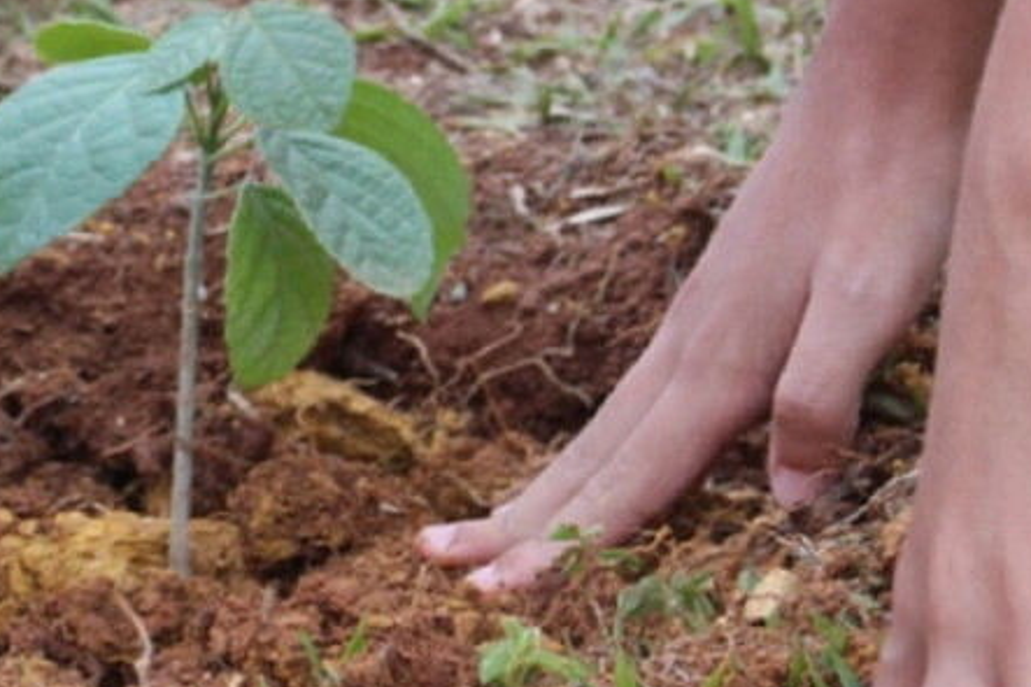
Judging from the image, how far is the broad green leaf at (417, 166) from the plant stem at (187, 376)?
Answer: about 77 mm
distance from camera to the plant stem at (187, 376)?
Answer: about 909 mm
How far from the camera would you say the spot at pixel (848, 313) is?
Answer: about 907 mm
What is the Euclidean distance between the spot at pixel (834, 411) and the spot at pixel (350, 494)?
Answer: about 128 mm
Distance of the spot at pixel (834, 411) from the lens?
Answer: about 904 mm
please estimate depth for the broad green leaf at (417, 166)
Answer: about 897 mm
